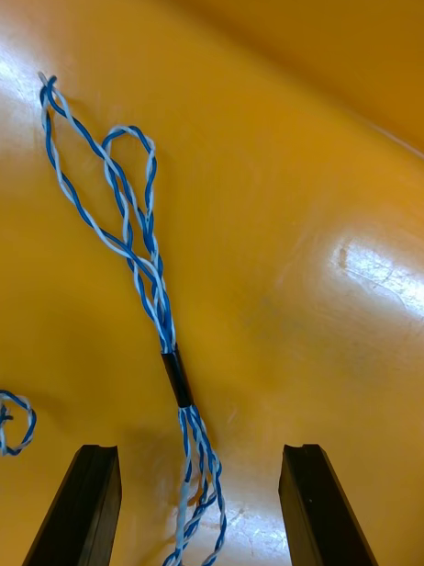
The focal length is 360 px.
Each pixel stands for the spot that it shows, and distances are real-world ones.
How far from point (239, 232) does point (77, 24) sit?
0.069 meters

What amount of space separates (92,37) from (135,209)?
45mm

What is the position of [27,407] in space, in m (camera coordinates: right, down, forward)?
(-0.055, 0.037, 0.106)

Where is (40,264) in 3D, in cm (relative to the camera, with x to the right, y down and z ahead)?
(-5.0, -0.5, 10.3)

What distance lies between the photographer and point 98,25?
0.301ft

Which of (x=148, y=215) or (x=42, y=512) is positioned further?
(x=42, y=512)

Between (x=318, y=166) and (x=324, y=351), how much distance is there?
0.190 ft

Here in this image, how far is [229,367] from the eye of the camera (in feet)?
0.382

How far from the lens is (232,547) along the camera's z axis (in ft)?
0.436

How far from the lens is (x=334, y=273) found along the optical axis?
0.372 feet

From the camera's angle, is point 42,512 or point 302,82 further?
point 42,512

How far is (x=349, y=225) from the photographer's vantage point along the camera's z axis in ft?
0.363

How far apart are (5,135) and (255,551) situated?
162mm

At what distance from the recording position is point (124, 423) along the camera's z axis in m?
0.117

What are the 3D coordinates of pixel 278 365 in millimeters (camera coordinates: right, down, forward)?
(22, 27, 118)

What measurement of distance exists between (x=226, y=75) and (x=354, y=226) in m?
0.057

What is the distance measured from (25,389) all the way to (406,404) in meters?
0.127

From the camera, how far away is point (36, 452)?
0.382ft

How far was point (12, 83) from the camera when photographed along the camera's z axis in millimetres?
92

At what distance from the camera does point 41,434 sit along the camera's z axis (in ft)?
0.377
